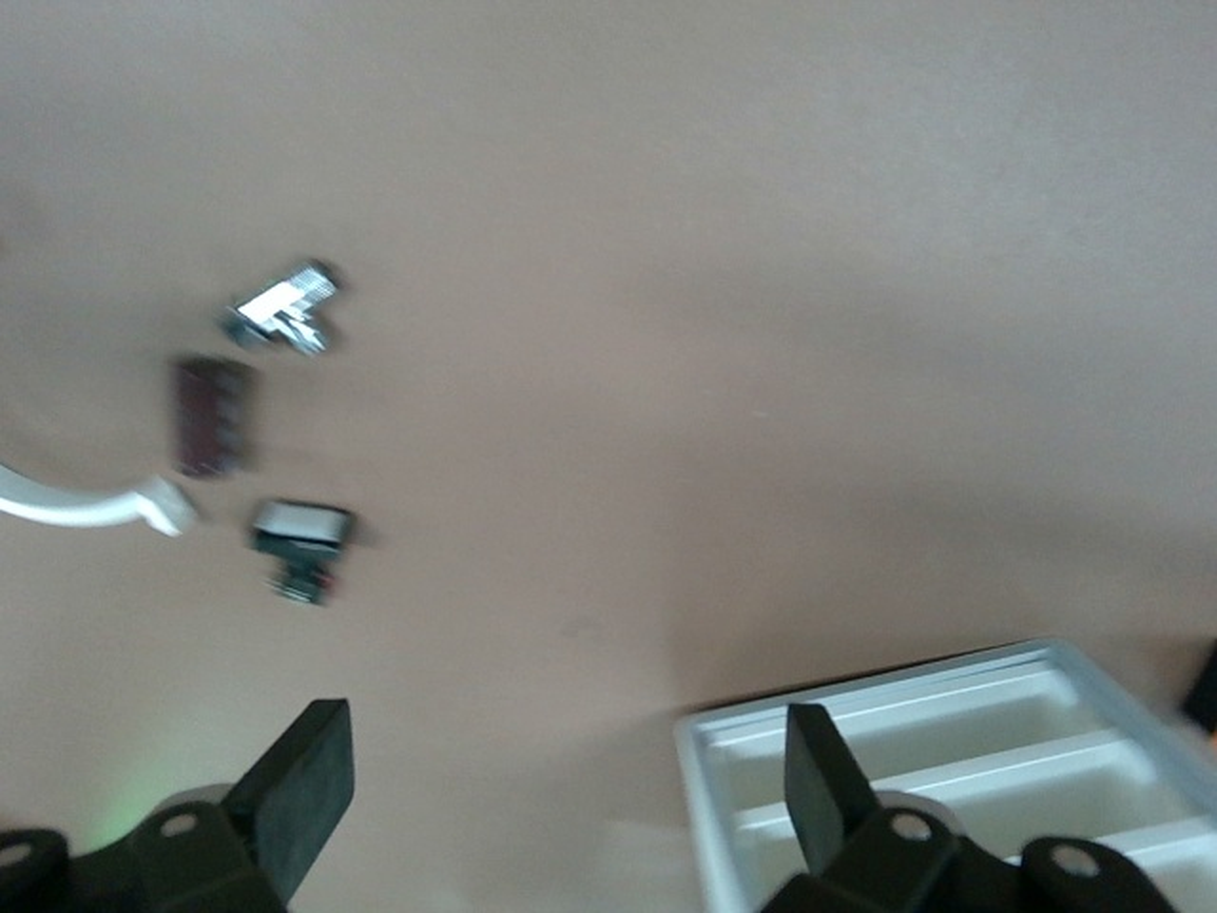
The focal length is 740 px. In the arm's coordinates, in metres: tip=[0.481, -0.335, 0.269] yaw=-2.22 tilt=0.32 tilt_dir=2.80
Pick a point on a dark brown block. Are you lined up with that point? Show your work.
Dark brown block: at (210, 415)
Spot straight below the gripper: (544, 388)
Error right in the image: about -0.175 m
Error up in the image: about 0.001 m
Image right, in the arm's axes = (cos(yaw), sin(yaw)) = (cos(-2.22), sin(-2.22)) = (-0.605, -0.797)
Image up, in the arm's axes = (-sin(yaw), cos(yaw)) = (0.797, -0.605)
Move = error right * image right + error up * image up = -0.175 * (-0.605, -0.797) + 0.001 * (0.797, -0.605) = (0.107, 0.139) m
Target = tip + move = (0.481, -0.335) + (0.107, 0.139) = (0.588, -0.196) m
Distance to move = sqrt(0.107^2 + 0.139^2) = 0.175 m
Lined up (within 0.02 m)? 0.175 >= 0.02, so no
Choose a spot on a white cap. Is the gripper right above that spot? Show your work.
White cap: at (301, 537)
Spot straight below the gripper: (544, 388)
Error right in the image: about -0.140 m
Error up in the image: about -0.071 m
Image right, in the arm's axes = (cos(yaw), sin(yaw)) = (cos(-2.22), sin(-2.22)) = (-0.605, -0.797)
Image up, in the arm's axes = (-sin(yaw), cos(yaw)) = (0.797, -0.605)
Move = error right * image right + error up * image up = -0.140 * (-0.605, -0.797) + (-0.071) * (0.797, -0.605) = (0.028, 0.155) m
Target = tip + move = (0.481, -0.335) + (0.028, 0.155) = (0.509, -0.180) m
Distance to move = sqrt(0.028^2 + 0.155^2) = 0.158 m
Lined up (within 0.02 m)? 0.158 >= 0.02, so no
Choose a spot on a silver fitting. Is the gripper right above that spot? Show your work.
Silver fitting: at (286, 310)
Spot straight below the gripper: (544, 388)
Error right in the image: about -0.127 m
Error up in the image: about 0.053 m
Image right, in the arm's axes = (cos(yaw), sin(yaw)) = (cos(-2.22), sin(-2.22)) = (-0.605, -0.797)
Image up, in the arm's axes = (-sin(yaw), cos(yaw)) = (0.797, -0.605)
Move = error right * image right + error up * image up = -0.127 * (-0.605, -0.797) + 0.053 * (0.797, -0.605) = (0.119, 0.069) m
Target = tip + move = (0.481, -0.335) + (0.119, 0.069) = (0.600, -0.266) m
Distance to move = sqrt(0.119^2 + 0.069^2) = 0.138 m
Lined up (within 0.02 m)? 0.138 >= 0.02, so no
